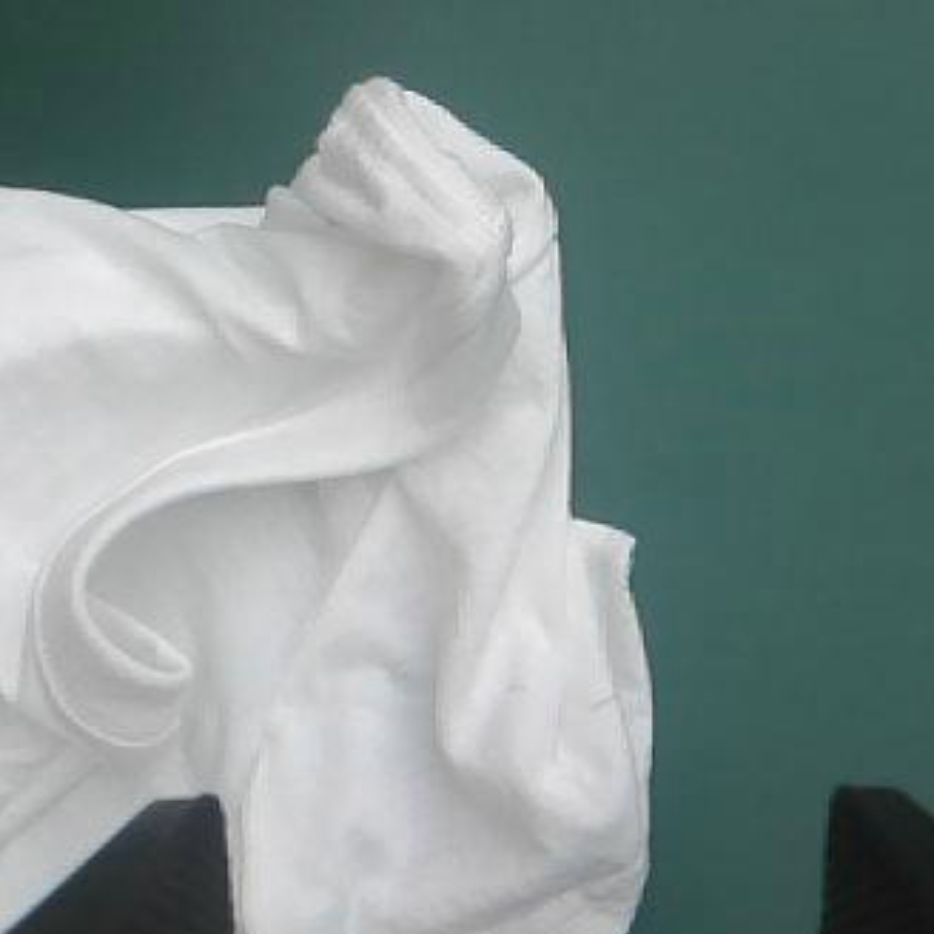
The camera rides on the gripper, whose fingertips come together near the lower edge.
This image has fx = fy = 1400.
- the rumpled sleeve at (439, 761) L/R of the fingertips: left
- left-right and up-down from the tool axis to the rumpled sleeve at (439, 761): left 1.5 cm, down 9.3 cm
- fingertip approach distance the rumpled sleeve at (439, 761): 18.1 cm
